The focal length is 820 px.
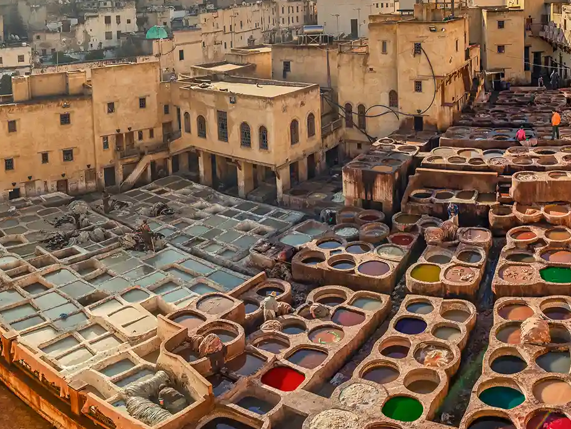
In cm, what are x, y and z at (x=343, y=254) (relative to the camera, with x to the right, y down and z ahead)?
(194, 130, 2703)

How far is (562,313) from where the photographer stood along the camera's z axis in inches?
871

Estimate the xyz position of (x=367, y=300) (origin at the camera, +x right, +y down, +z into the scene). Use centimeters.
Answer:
(252, 260, 2482)

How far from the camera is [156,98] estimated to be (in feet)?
131

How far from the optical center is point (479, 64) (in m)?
49.6

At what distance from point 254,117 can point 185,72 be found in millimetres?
25052

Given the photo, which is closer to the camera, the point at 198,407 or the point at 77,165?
the point at 198,407

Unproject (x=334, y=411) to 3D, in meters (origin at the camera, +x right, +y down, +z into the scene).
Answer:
(1.14, 4.52, 18.93)

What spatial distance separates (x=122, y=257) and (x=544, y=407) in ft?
54.9

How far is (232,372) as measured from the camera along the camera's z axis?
21.5m

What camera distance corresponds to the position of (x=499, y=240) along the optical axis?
90.7 feet

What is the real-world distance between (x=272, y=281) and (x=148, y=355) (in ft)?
16.6

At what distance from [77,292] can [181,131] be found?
1440 cm

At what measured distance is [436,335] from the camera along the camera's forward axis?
22168mm

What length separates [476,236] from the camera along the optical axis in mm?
27602

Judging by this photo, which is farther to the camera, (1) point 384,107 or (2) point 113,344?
(1) point 384,107

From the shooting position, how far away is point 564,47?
162 ft

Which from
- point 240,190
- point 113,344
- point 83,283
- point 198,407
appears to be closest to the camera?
point 198,407

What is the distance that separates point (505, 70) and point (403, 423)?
36.5 m

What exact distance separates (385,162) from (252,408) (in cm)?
1517

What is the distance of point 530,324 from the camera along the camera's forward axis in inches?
827

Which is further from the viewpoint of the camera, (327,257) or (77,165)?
(77,165)

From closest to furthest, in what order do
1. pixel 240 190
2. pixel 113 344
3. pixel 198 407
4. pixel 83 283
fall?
pixel 198 407
pixel 113 344
pixel 83 283
pixel 240 190
